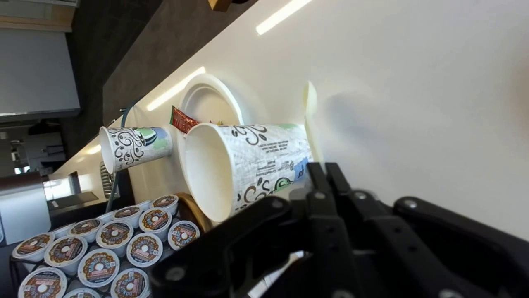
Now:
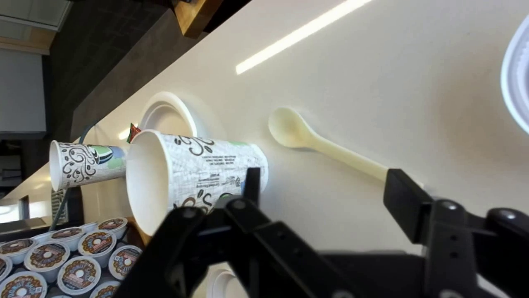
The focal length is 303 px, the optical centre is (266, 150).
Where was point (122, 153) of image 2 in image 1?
[165, 134]
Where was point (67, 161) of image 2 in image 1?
[117, 146]
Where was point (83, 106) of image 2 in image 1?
[111, 82]
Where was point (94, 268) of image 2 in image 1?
[156, 243]
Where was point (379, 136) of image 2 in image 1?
[441, 117]
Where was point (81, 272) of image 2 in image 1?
[145, 247]
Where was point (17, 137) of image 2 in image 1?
[55, 115]
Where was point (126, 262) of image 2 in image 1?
[183, 236]
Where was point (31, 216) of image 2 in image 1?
[82, 190]
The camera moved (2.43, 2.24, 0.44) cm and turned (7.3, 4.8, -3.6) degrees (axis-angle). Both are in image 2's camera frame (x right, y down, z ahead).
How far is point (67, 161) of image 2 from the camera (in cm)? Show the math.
Same point in image 1: (117, 146)
Lens distortion: small
With the camera's turn undone = (117, 146) rotated by (-7.3, -4.8, 3.6) degrees = (83, 175)
Disparity in x = 83 - 67 = 16 px
Pixels from centre = 83 - 266 = -183 px
Depth = (focal length · move right - pixels from centre · move ahead) / disparity = (303 · 2.43 - (-183) · 0.44) / 16 = (736.29 - (-80.52)) / 16 = 816.81 / 16 = 51.1 cm
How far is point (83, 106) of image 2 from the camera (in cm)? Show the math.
Same point in image 1: (111, 82)
Lens distortion: small
With the camera's turn undone = (111, 82) rotated by (-7.3, -4.8, 3.6) degrees = (85, 109)
Disparity in y = 109 - 106 = 3 px, too small to triangulate
Estimated depth ≈ 400.1 cm
